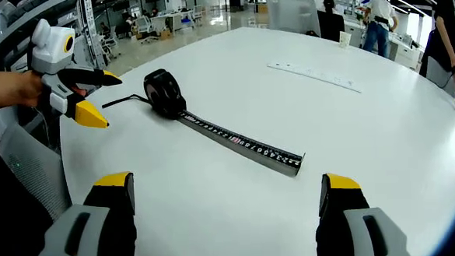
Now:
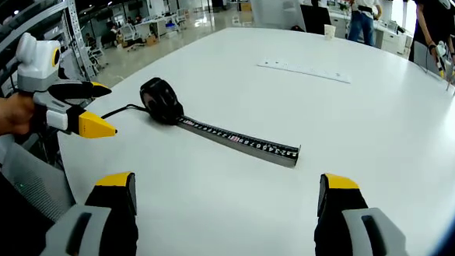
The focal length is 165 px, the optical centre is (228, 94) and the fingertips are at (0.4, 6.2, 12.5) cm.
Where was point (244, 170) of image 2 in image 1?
[242, 174]
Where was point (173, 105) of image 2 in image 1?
[176, 99]
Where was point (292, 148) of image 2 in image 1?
[295, 156]
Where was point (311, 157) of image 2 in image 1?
[314, 167]
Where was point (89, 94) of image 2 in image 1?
[99, 82]
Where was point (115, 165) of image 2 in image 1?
[112, 156]
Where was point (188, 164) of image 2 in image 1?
[184, 162]
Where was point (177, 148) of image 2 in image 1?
[177, 144]
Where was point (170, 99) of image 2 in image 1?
[173, 93]
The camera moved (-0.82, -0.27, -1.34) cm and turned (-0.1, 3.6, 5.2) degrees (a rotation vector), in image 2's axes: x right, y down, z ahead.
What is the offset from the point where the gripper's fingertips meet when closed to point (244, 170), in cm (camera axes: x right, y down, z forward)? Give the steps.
Match in image 1: (242, 174)
Lens distortion: small
Corrected for the turn = (242, 174) rotated by (0.1, -3.6, -5.2) degrees = (239, 172)
Parallax in x = 239 - 244 = -5 px, too small to triangulate
Estimated depth ≈ 21.2 cm
Right of the camera ≈ 2.3 cm
Down from the camera ≈ 10.7 cm
Offset = (right, down, depth) - fingertips = (2.3, 10.7, 21.2) - (0.4, 6.2, 12.5) = (1.9, 4.5, 8.7) cm
Would closing now pinch that exact spot? no
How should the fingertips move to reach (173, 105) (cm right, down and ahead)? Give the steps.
Match in image 1: (176, 99)
Lens distortion: small
Corrected for the turn = (176, 99) rotated by (0.1, -3.6, -5.2) degrees = (165, 104)
Parallax in x = 165 - 173 = -8 px, too small to triangulate
Estimated depth ≈ 30.1 cm
Right of the camera ≈ -10.3 cm
Down from the camera ≈ 2.1 cm
Offset = (right, down, depth) - fingertips = (-10.3, 2.1, 30.1) - (0.4, 6.2, 12.5) = (-10.7, -4.1, 17.6) cm
Would closing now pinch that exact spot? no
